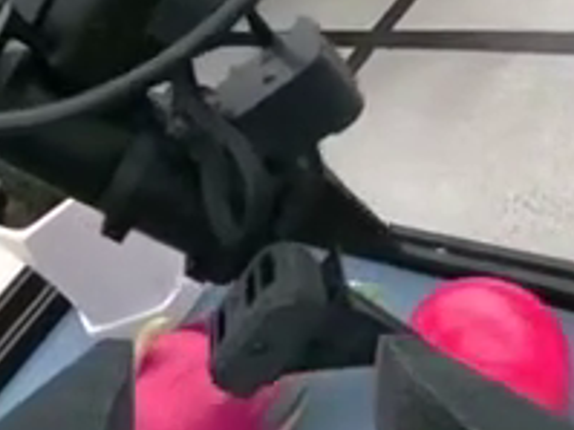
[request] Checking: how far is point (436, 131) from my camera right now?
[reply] approx. 210.0 centimetres
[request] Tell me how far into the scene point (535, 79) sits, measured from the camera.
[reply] approx. 206.4 centimetres
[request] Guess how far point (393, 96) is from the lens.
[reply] approx. 227.5 centimetres
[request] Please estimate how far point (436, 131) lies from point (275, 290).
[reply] approx. 180.0 centimetres
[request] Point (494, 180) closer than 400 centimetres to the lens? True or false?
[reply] true
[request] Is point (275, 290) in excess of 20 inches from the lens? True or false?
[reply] false
